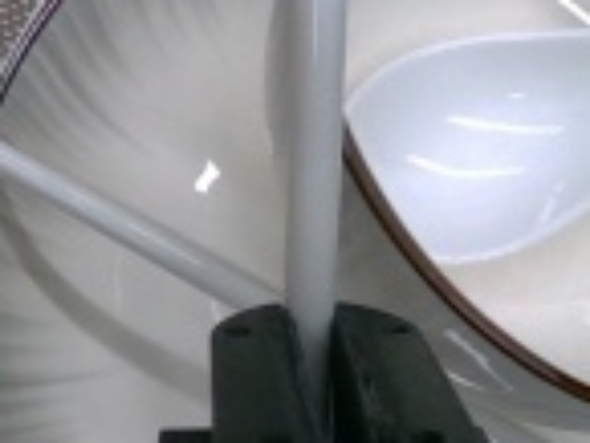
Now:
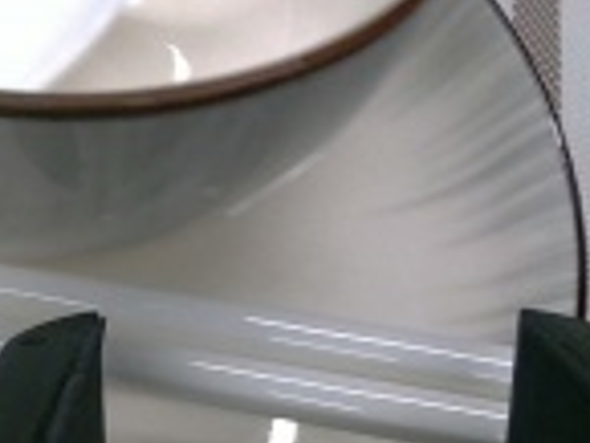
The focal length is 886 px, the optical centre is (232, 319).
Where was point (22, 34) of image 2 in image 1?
[516, 201]
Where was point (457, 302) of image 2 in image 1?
out of view
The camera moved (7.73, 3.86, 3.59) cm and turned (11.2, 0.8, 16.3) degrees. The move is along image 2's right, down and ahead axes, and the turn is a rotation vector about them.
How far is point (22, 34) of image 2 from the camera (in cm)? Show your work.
In image 1: (516, 201)
Lens distortion: small
With the camera's turn undone = (516, 201) rotated by (-11.2, -0.8, -16.3) degrees = (479, 301)
Parallax in x = 479 - 22 = 457 px
Pixels from centre = 479 - 232 = 247 px
Depth = (focal length * move right - pixels from centre * move ahead) / parallax = (886 * 7.73 - 247 * 3.59) / 457 = (6848.78 - 886.73) / 457 = 5962.05 / 457 = 13.0 cm
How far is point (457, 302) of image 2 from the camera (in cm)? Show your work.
In image 1: out of view, so can't triangulate
Depth by eye ≈ 14.7 cm
